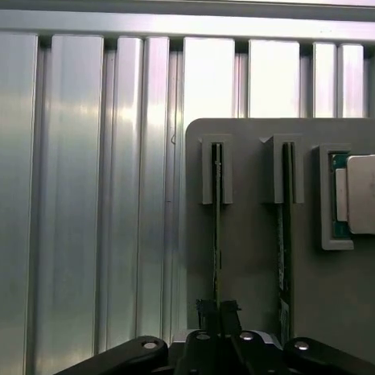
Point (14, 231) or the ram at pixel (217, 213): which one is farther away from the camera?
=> point (14, 231)
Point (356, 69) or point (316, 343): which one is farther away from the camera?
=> point (356, 69)
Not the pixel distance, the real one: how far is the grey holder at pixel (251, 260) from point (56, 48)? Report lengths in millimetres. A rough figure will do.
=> 171
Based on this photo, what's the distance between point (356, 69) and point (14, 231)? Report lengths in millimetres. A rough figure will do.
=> 228
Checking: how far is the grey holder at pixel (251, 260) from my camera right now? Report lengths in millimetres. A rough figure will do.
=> 178
